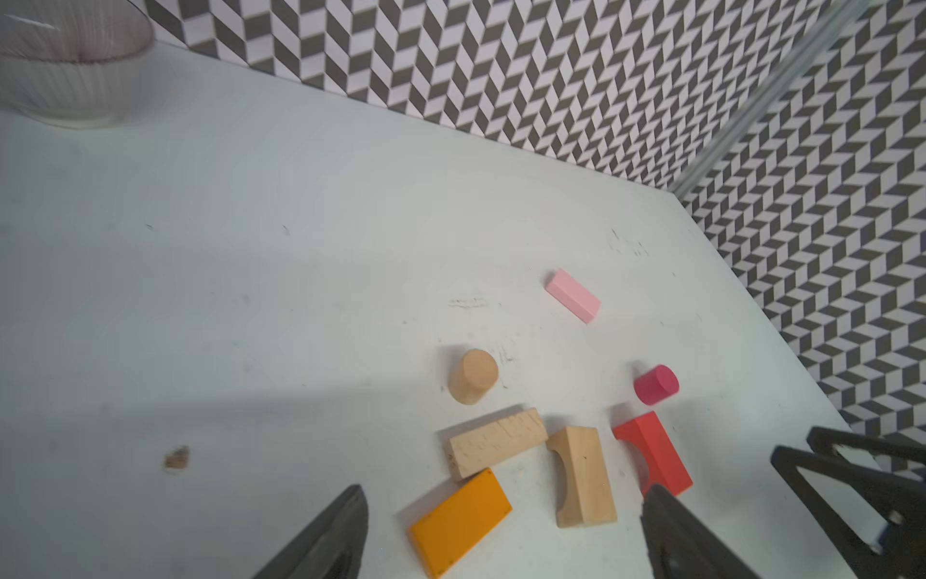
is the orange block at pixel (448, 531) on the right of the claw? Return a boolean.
false
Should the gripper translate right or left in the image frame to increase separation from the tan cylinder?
right
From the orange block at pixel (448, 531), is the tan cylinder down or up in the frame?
up
